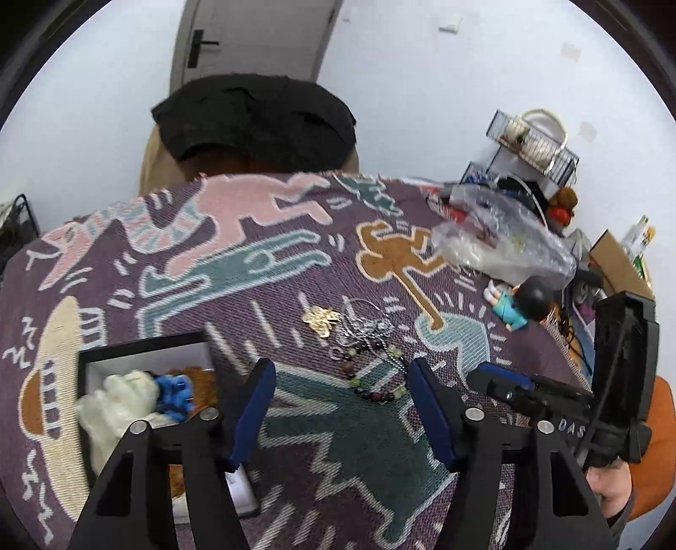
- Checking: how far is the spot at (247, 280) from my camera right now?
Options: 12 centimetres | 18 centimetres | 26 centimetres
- 26 centimetres
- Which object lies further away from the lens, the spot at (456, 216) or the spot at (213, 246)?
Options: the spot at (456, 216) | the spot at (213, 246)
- the spot at (456, 216)
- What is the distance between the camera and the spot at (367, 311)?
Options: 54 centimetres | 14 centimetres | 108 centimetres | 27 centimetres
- 27 centimetres
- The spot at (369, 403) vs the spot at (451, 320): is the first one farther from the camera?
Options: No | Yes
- No
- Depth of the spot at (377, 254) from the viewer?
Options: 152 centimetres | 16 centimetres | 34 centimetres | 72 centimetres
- 34 centimetres
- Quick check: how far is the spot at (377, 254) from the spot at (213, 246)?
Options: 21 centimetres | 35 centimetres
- 21 centimetres
